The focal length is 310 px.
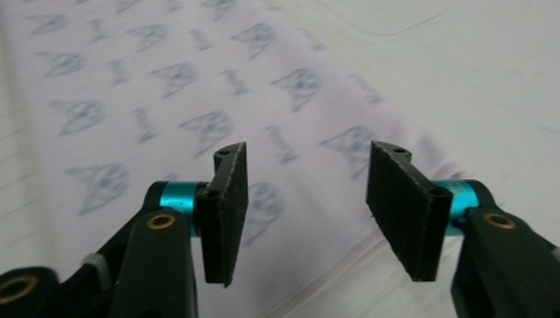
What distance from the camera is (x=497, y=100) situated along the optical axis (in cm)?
19.3

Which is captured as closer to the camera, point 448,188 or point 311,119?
point 448,188

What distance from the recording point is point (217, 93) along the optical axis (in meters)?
0.201

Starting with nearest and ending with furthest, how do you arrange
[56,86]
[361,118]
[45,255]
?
1. [45,255]
2. [361,118]
3. [56,86]

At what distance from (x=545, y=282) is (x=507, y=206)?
0.124m

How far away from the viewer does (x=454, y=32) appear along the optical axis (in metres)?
0.230

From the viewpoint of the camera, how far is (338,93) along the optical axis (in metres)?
0.198

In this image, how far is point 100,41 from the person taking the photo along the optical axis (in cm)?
23.5

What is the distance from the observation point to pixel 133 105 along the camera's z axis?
0.197m

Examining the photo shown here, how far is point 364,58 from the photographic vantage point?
0.710ft

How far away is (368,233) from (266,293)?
55mm

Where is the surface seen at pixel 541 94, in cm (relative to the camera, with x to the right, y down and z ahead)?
(16.9, -4.2, 19.6)

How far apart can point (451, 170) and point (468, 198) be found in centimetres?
9.9

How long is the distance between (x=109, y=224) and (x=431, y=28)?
25.6 centimetres

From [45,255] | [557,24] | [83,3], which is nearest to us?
[45,255]

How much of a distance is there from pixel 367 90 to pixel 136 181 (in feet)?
0.494

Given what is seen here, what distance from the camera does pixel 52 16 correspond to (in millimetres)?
257

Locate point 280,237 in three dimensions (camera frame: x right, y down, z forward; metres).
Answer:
(0.000, 0.038, 0.147)

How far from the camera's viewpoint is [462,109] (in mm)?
189

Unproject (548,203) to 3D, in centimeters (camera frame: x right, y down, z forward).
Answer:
(13.5, 2.3, 15.4)

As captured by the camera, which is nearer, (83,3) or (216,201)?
(216,201)

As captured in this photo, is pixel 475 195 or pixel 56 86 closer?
pixel 475 195
